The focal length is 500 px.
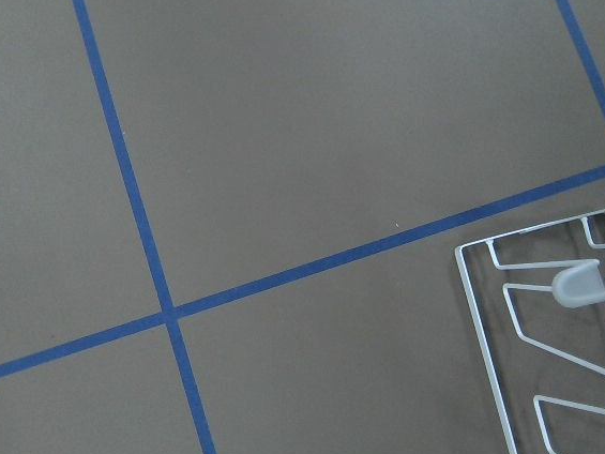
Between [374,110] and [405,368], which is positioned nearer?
[405,368]

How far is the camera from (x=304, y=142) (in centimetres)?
43.2

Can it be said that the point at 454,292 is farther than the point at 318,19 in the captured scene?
No

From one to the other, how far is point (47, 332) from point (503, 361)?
15.01 inches

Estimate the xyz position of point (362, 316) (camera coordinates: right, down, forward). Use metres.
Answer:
(0.050, 0.074, 0.414)

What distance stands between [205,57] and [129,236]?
0.172 m

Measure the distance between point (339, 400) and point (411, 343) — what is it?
0.076 metres

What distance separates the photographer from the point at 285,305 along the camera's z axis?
417 millimetres

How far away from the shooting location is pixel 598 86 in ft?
1.413

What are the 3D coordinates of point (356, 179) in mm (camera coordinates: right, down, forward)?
(46, -41, 427)

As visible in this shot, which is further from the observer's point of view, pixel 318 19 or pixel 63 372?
pixel 318 19

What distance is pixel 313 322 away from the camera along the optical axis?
1.361ft

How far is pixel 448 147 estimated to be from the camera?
16.86 inches

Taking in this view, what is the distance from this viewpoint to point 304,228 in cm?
42.4

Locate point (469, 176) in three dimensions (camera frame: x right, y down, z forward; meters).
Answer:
(0.142, -0.043, 0.425)

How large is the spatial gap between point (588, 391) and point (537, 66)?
274 millimetres

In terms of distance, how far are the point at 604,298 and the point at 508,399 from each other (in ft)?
0.600

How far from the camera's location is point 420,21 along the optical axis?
44.2 cm

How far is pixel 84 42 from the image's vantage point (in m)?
0.449

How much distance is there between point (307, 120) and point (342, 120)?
3.0 centimetres

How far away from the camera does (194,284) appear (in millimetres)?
421
